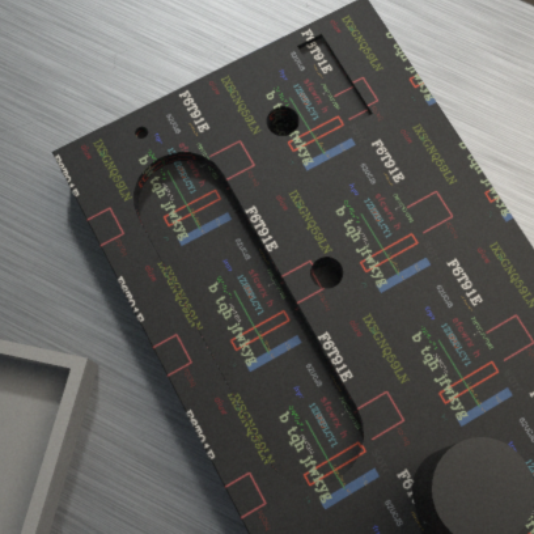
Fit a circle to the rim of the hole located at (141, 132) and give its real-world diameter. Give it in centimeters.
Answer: 0.5
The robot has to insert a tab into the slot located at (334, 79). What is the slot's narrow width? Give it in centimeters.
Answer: 1.1
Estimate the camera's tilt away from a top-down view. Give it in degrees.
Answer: 15
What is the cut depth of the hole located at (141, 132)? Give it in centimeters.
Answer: 0.5
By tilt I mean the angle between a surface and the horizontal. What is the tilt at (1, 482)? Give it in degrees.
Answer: 0
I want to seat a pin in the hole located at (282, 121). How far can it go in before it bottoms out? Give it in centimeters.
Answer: 2.1
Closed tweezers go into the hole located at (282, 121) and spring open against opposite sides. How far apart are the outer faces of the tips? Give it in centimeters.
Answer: 1.3
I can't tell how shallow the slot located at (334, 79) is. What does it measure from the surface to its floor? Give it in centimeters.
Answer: 0.4
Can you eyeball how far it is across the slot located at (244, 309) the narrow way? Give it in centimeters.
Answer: 3.6
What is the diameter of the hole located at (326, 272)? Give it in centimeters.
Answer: 1.2
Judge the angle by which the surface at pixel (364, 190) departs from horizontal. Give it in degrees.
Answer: 0
